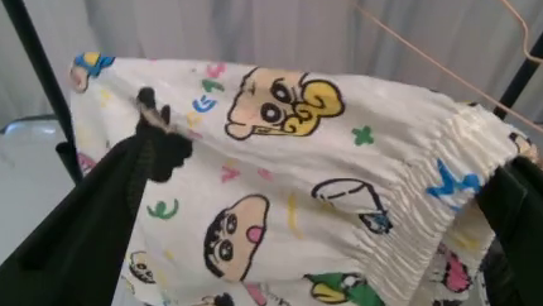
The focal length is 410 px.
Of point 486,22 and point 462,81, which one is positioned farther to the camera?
point 462,81

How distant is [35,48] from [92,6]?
0.880 metres

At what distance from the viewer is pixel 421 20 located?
1.367m

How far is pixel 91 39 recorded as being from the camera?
141.5 centimetres

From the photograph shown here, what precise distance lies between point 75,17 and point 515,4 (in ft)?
4.798

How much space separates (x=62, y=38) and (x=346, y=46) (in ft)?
3.262

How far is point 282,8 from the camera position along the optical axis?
1378mm

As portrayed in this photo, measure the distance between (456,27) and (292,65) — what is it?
1.930 ft

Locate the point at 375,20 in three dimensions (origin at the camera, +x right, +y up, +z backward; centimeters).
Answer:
(34.7, 43.7, -135.1)

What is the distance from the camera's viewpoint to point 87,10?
1334 mm

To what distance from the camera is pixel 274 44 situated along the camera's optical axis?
149.0 centimetres

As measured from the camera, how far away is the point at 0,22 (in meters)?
1.350

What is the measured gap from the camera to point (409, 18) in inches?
53.10

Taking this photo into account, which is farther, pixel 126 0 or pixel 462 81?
pixel 462 81

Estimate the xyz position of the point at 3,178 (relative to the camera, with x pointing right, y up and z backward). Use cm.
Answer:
(-98.4, -9.5, -149.9)

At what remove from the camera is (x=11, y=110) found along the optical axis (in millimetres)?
1632

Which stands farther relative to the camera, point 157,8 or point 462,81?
point 462,81

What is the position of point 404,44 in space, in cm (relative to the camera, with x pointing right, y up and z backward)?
(46.6, 37.6, -142.0)

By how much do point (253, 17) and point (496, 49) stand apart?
2.935 ft

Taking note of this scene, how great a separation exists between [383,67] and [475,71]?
39.4cm

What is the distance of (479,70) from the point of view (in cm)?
155.3
